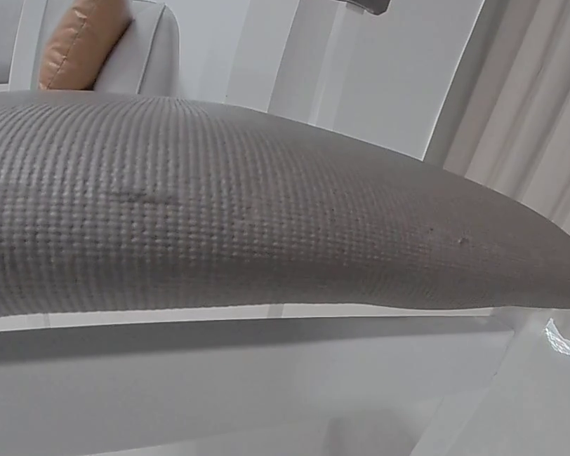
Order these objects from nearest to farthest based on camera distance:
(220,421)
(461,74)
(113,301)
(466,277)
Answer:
1. (113,301)
2. (466,277)
3. (220,421)
4. (461,74)

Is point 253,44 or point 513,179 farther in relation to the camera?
point 513,179

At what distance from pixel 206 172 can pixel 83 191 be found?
0.023 metres

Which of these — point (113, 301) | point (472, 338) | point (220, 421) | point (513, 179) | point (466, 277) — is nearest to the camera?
point (113, 301)

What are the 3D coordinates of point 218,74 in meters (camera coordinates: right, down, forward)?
(-0.179, -0.406, 0.989)

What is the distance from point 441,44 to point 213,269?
2.146 m

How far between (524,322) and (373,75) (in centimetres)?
181.5

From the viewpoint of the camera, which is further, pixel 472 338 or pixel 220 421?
pixel 472 338

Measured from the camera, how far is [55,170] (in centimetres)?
6.6

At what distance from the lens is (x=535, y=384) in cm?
78.3

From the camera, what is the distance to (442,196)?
114 millimetres

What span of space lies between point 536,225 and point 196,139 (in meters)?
0.141

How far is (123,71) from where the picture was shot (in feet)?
2.671

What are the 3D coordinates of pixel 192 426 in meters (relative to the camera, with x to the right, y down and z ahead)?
(-0.036, 0.067, 0.116)

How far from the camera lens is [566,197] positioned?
48.14 inches

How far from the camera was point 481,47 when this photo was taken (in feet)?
5.722

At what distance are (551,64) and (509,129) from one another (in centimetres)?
34.9

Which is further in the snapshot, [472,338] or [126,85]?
[126,85]

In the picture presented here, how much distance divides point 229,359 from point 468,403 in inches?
6.35

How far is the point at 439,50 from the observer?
1816 millimetres

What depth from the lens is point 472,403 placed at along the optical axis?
182mm

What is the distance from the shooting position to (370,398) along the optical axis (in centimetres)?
14.5

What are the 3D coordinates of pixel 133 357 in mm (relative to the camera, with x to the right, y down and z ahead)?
(-45, 35, 101)
